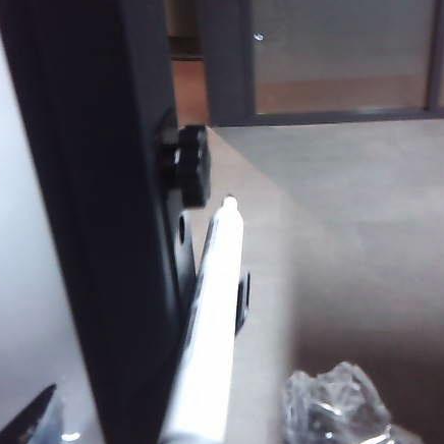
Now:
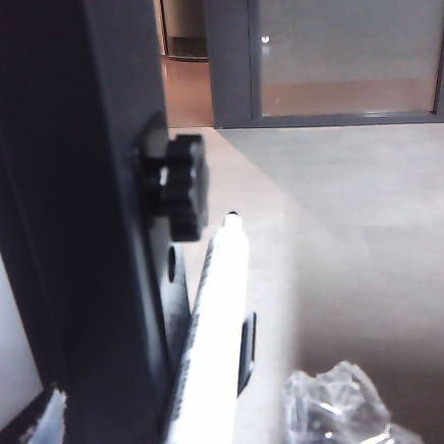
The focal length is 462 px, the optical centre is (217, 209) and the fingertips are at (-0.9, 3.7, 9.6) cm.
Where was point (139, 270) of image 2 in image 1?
[159, 230]
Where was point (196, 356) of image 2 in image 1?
[201, 305]
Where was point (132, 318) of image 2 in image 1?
[153, 267]
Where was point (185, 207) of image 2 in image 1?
[194, 180]
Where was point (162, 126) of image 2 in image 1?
[175, 118]
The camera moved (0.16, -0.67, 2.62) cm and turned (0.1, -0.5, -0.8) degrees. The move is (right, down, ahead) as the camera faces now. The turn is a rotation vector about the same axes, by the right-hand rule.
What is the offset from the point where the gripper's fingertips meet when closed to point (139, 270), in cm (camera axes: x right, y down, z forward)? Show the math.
Match in image 1: (159, 230)
Lens distortion: small
Without the rotation = (159, 230) rotated by (-0.1, 0.5, 0.8) degrees = (163, 230)
Shift in y = 230 - 270 = -40 px
Pixels from centre = 230 - 209 = 21 px
Depth = (focal length * move down - pixels from centre * move ahead) / shift = (462 * (-0.67) - 21 * 2.62) / (-40) = (-309.54 - 55.02) / (-40) = -364.56 / (-40) = 9.1 cm
Right of the camera = (x - centre x) * depth / focal length = (139 - 217) * 9.1 / 462 = -1.5 cm
Down from the camera = (y - centre y) * depth / focal length = (270 - 209) * 9.1 / 462 = 1.2 cm
Offset = (right, down, depth) - fingertips = (-1.5, 1.2, 9.1) - (-0.9, 3.7, 9.6) = (-0.6, -2.5, -0.5) cm
Between the fingers? no
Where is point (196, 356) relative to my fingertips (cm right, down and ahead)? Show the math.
Match in image 1: (201, 305)
Lens distortion: small
Without the rotation = (201, 305) rotated by (-0.1, 0.5, 0.8) degrees = (204, 306)
Shift in y = 306 - 356 = -50 px
Pixels from centre = 306 - 209 = 97 px
Depth = (focal length * move down - pixels from centre * move ahead) / shift = (462 * (-0.67) - 97 * 2.62) / (-50) = (-309.54 - 254.14) / (-50) = -563.68 / (-50) = 11.3 cm
Right of the camera = (x - centre x) * depth / focal length = (196 - 217) * 11.3 / 462 = -0.5 cm
Down from the camera = (y - centre y) * depth / focal length = (356 - 209) * 11.3 / 462 = 3.6 cm
Offset = (right, down, depth) - fingertips = (-0.5, 3.6, 11.3) - (-0.9, 3.7, 9.6) = (0.4, -0.1, 1.7) cm
Between the fingers? no
